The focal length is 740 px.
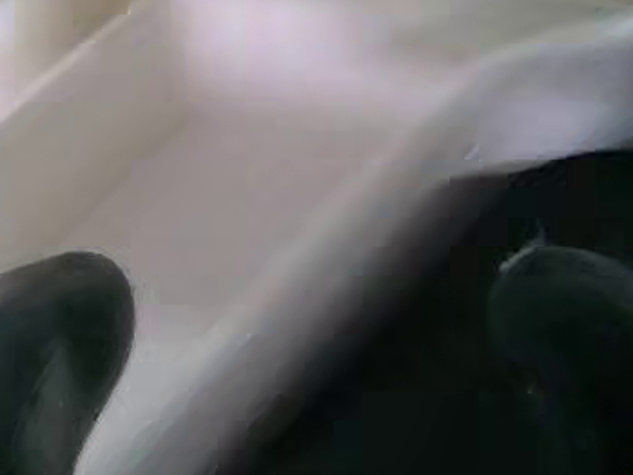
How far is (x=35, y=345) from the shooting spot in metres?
0.07

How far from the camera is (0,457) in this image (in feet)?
0.20

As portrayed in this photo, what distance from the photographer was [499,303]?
100mm

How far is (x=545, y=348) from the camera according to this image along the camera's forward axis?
0.09 m

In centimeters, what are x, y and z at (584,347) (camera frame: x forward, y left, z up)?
(8.0, -2.8, -1.2)

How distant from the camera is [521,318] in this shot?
0.308ft

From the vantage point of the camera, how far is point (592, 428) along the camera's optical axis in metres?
0.08

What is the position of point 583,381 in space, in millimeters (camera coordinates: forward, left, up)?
(81, -28, -15)

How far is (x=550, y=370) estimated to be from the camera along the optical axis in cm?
8.8

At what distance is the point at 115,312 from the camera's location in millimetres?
90

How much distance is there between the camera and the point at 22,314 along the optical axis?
0.07 m

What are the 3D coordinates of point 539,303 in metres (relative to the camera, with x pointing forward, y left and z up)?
(0.091, -0.026, -0.008)
